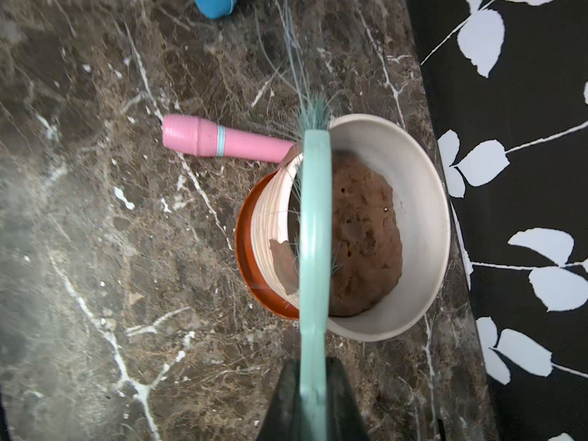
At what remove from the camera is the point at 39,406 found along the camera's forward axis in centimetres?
27.2

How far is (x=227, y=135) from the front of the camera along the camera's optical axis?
0.331m

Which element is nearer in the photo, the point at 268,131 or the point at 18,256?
the point at 18,256

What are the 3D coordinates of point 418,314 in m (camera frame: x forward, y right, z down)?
(0.239, 0.126, 0.089)

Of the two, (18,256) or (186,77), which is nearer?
(18,256)

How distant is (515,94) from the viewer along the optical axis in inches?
15.89

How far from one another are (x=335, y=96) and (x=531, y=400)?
2.227 ft

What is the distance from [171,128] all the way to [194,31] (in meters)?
0.158

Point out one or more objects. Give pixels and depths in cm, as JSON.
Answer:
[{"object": "brush", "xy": [315, 236], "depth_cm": 7.6}, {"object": "dried mud", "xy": [282, 263], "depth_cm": 20.2}, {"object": "ceramic pot", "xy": [414, 180], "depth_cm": 28.6}]

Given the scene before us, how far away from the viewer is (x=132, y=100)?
330mm

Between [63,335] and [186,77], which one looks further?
[186,77]

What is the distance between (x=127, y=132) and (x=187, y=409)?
334 mm

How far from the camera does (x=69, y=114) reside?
0.307m

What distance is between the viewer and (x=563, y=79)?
346 millimetres

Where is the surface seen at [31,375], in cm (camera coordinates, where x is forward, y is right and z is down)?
(27.3, -27.3, 15.2)

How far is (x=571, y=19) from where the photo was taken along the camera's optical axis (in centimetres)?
33.0

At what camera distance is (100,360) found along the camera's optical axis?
29.3 centimetres

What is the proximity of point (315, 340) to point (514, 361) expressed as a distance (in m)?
0.645
